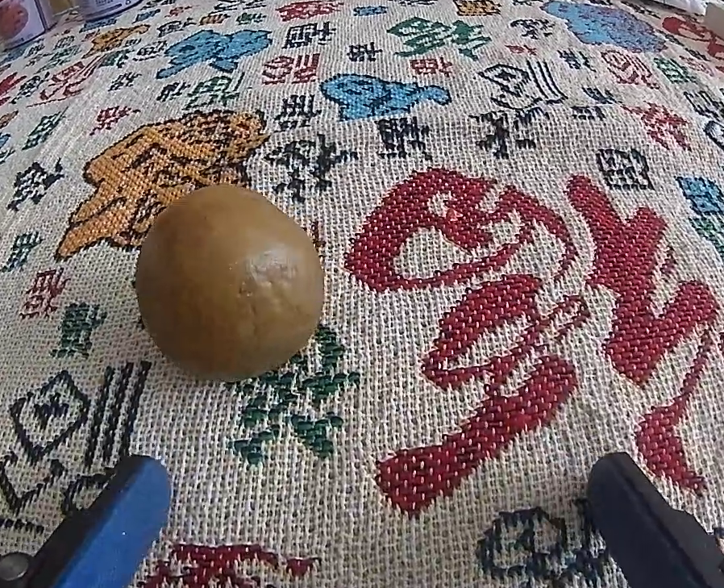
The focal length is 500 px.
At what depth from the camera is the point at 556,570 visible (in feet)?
0.31

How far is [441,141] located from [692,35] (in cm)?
30.0

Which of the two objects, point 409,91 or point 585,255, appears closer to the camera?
point 585,255

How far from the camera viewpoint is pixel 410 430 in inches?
4.68

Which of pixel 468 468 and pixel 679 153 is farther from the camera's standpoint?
pixel 679 153

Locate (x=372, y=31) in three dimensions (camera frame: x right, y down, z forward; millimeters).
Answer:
(5, -163, 278)

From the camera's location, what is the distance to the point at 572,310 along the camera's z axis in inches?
5.45

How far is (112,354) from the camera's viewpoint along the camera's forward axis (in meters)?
0.14

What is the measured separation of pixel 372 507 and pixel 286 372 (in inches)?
1.71

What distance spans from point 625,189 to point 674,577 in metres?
0.15

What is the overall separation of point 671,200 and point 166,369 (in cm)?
19.2

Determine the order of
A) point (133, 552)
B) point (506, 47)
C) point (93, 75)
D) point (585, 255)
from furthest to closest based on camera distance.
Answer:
point (93, 75) > point (506, 47) > point (585, 255) > point (133, 552)

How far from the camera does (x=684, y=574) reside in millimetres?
59

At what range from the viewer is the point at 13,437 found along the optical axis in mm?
120

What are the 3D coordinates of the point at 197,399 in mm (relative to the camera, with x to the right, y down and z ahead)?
(-44, 28, 127)

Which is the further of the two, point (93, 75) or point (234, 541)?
point (93, 75)

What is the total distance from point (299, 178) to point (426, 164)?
0.05 meters

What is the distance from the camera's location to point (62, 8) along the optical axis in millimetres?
446

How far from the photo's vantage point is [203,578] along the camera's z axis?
0.318ft

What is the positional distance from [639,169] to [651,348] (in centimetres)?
8.7

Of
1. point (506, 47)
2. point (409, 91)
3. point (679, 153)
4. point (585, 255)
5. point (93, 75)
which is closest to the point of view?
point (585, 255)

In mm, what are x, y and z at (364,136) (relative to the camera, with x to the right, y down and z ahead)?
(1, -64, 194)

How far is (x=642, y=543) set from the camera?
0.07 metres
